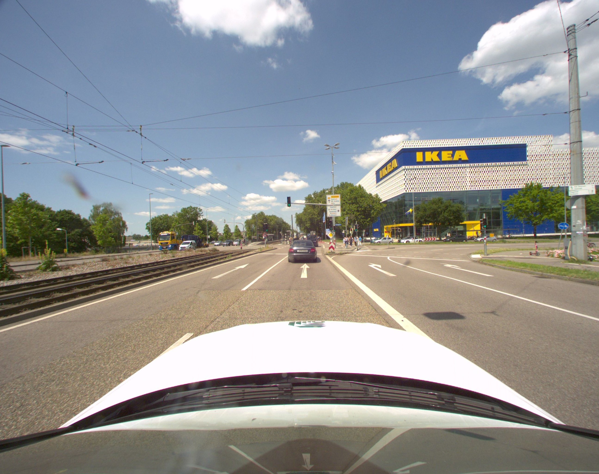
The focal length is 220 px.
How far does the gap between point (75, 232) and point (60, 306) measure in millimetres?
72426

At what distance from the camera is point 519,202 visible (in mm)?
56786

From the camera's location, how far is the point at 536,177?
73.3 meters

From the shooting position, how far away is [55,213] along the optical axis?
190 ft

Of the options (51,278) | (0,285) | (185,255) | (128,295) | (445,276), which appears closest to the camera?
(128,295)

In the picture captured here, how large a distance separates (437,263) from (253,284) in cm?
1130

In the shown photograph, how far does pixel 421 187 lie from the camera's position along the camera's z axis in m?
73.2

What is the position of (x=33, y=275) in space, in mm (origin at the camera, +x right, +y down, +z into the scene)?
(-14013, 2024, 11621)

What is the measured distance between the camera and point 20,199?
26.5m

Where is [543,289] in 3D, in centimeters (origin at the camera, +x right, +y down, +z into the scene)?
(667, 147, 624)

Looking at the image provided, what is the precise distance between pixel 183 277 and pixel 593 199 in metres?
87.8

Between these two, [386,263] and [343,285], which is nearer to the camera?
[343,285]

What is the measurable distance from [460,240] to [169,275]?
176 ft

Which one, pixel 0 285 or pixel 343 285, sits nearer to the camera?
pixel 343 285

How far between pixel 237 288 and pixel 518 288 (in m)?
8.10

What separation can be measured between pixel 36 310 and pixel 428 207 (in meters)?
62.7

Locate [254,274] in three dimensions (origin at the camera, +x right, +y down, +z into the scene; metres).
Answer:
(-2.08, 1.62, 9.52)

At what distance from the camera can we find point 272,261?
1448cm

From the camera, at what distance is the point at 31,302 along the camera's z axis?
579 centimetres

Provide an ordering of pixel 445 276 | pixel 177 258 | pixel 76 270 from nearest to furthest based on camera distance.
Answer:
pixel 445 276
pixel 76 270
pixel 177 258

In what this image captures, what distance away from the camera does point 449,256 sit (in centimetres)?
1879

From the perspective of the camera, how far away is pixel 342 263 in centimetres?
1292
